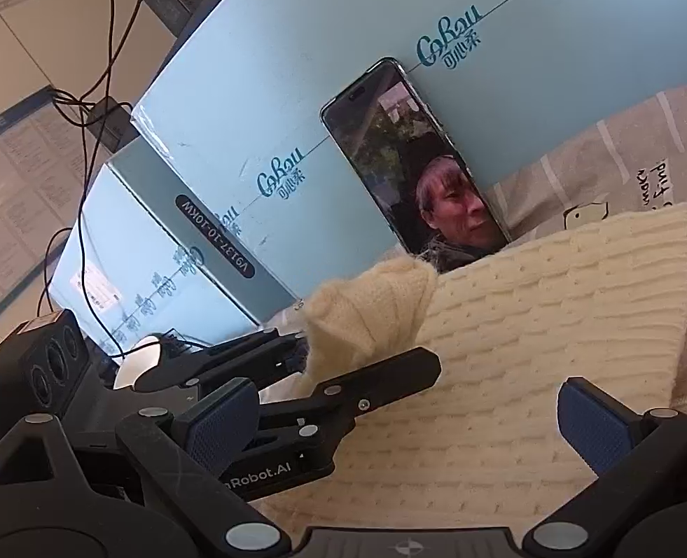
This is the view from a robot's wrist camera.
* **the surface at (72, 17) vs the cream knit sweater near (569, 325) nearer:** the cream knit sweater near (569, 325)
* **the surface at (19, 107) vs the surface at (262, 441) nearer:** the surface at (262, 441)
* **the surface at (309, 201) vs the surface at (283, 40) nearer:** the surface at (283, 40)
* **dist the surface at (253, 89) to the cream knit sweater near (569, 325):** 29.8 cm
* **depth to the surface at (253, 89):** 38.7 cm
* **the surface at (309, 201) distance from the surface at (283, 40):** 13.3 cm
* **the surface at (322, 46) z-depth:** 35.3 cm
